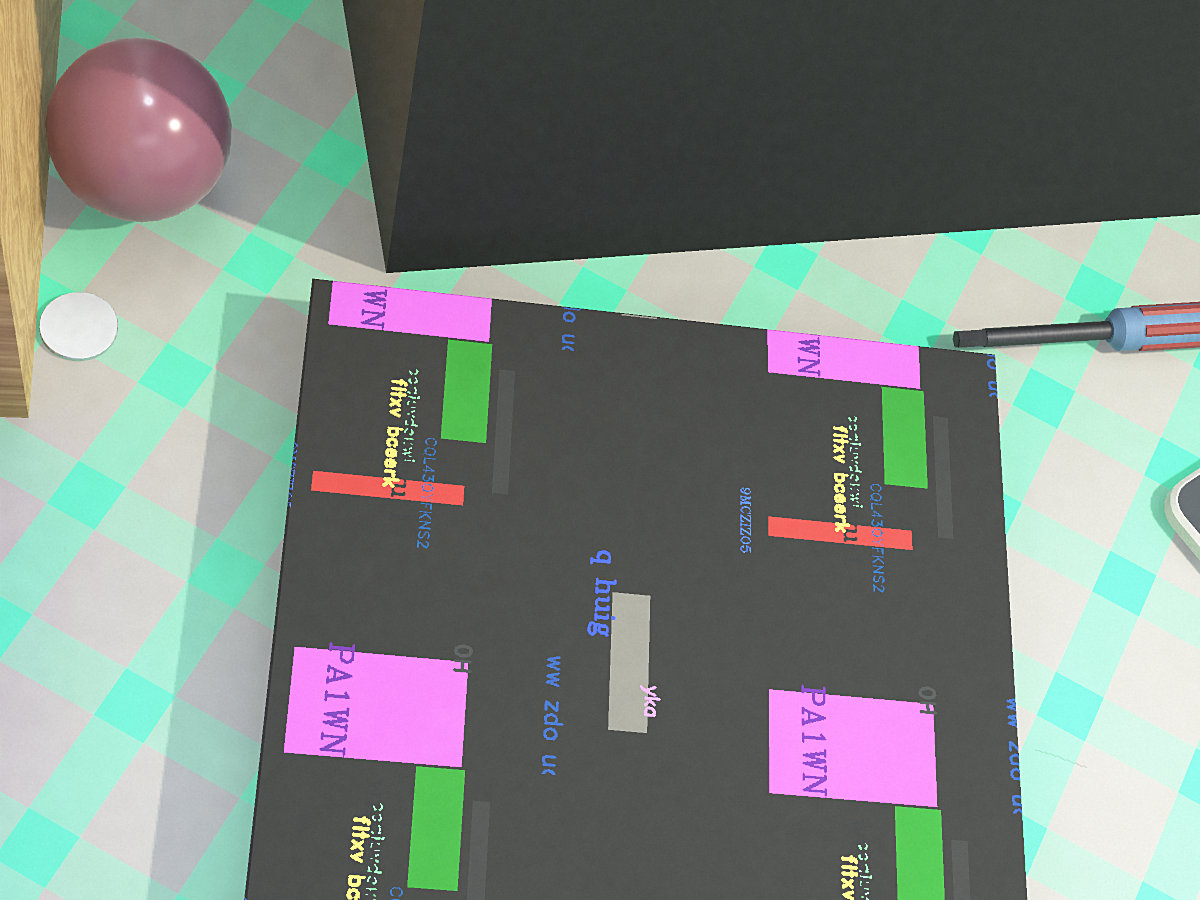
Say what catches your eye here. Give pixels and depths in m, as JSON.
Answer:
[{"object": "ball", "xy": [138, 129], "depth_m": 0.647}]

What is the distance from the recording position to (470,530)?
0.634 metres

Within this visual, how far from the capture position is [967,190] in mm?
719

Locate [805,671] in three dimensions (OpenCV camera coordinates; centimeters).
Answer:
(6.0, 6.4, 63.1)

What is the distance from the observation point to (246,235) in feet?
2.287

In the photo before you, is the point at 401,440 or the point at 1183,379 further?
the point at 1183,379

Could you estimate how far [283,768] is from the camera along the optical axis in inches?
23.33

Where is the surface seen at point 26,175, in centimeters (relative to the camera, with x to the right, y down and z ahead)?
(-16.6, -7.9, 62.7)

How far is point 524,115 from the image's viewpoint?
24.93 inches

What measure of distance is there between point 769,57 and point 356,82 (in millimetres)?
165

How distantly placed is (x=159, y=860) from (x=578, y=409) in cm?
18.0

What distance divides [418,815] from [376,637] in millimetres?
53

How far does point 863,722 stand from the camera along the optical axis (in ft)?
2.055

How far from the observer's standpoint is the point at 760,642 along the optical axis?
633 millimetres

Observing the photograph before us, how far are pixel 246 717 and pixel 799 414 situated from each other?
0.191 m

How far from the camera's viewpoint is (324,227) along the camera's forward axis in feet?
2.307

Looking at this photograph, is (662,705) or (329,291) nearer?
(662,705)

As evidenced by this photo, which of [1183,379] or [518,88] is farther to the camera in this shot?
[1183,379]
